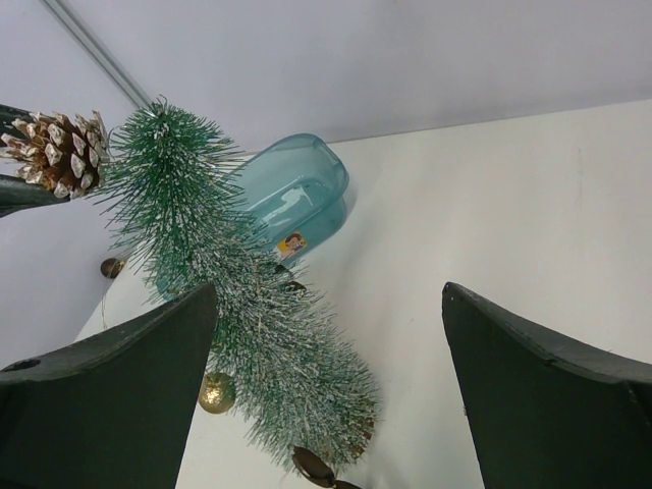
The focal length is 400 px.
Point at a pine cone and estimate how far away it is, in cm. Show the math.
Location: (62, 153)
Edges: (52, 116), (54, 195)
Apparent size = sqrt((54 - 52)^2 + (195 - 116)^2) = 79 px
Physical size ≈ 3.4 cm
Depth = focal length * physical size / apparent size = 400 * 3.4 / 79 = 17.2 cm
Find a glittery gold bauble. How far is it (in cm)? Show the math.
Location: (218, 386)
Edges: (216, 373), (216, 413)
Apparent size = 413 - 373 = 40 px
Physical size ≈ 3.7 cm
Depth = focal length * physical size / apparent size = 400 * 3.7 / 40 = 37.0 cm
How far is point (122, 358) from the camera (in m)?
0.08
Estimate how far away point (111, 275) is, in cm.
88.1
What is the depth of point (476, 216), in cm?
57.8
